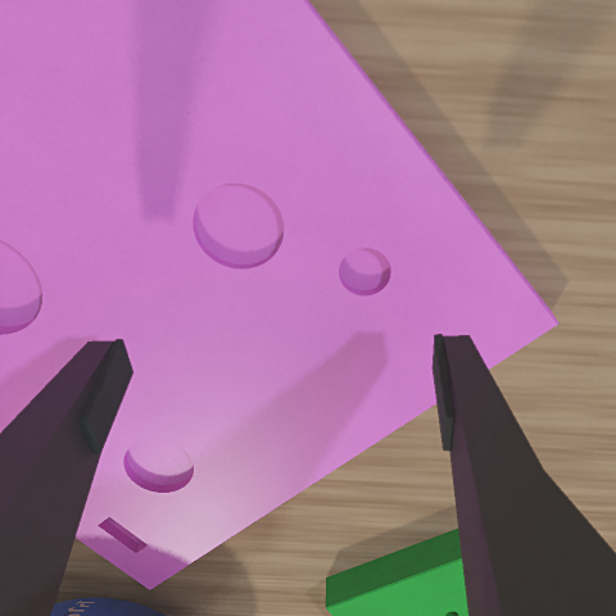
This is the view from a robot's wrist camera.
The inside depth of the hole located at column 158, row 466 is 0.004 meters.
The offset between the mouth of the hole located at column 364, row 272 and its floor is 0.004 meters.
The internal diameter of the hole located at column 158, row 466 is 0.022 meters.
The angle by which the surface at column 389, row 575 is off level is 90°.
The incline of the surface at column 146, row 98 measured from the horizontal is 0°.
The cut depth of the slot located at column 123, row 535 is 0.004 meters.
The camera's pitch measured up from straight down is 28°.
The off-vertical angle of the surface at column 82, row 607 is 32°.
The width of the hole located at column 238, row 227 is 0.024 meters.
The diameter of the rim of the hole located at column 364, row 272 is 0.014 meters.
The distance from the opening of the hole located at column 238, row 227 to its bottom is 0.003 meters.
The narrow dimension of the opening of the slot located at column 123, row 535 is 0.006 meters.
